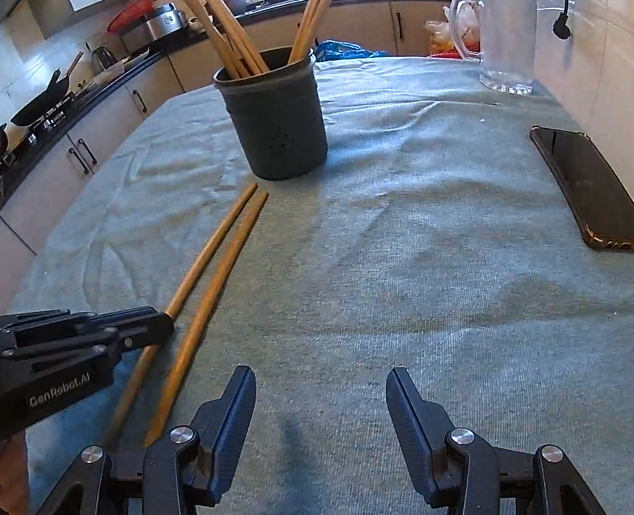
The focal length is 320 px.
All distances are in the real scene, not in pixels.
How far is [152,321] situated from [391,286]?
0.148m

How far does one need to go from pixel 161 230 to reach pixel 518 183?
12.36 inches

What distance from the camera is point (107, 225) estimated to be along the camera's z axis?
0.302 m

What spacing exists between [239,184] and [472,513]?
287 millimetres

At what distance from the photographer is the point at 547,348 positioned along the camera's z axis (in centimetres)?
13.5

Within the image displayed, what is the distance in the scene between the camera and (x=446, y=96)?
325 mm

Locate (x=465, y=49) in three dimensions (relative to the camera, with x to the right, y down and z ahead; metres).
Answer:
(0.209, -0.307, 0.349)

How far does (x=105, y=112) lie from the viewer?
97.2 cm

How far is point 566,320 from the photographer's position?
0.142 m

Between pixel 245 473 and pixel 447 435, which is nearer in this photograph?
pixel 447 435

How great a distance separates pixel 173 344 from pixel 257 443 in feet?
0.289

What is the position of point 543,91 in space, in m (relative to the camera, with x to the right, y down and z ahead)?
(0.326, -0.255, 0.328)

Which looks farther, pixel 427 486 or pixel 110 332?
pixel 110 332

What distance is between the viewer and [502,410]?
123 millimetres

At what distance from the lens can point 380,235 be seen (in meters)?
0.210

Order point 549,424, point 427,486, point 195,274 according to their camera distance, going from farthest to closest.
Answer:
point 195,274, point 549,424, point 427,486

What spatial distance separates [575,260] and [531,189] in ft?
0.240

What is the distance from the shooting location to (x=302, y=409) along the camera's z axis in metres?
0.147

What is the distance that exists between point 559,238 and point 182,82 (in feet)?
5.782

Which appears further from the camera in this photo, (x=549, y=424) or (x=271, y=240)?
(x=271, y=240)

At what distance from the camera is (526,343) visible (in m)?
0.141

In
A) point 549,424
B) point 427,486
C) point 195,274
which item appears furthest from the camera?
point 195,274

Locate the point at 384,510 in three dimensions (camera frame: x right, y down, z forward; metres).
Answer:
(0.031, 0.112, 0.107)
